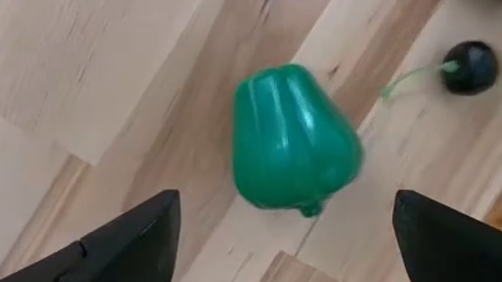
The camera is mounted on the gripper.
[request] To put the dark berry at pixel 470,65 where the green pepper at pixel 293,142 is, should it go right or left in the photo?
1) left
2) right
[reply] 1) left
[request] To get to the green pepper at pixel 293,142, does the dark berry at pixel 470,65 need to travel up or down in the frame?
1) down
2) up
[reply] 1) down
